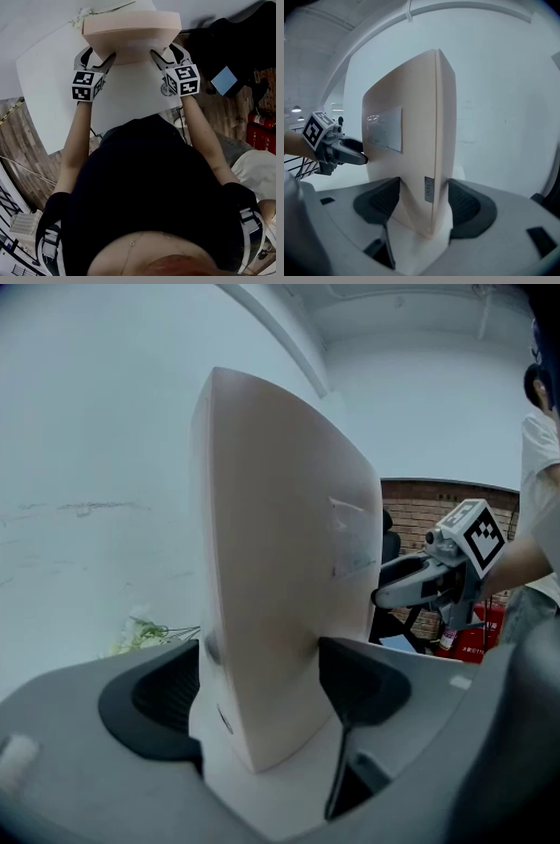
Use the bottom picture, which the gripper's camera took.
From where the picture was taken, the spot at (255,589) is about 7.0 cm away.
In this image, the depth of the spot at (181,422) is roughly 26.7 cm.
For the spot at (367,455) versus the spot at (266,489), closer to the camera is the spot at (266,489).
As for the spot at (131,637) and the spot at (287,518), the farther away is the spot at (131,637).
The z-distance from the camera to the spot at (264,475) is 6.5 cm.
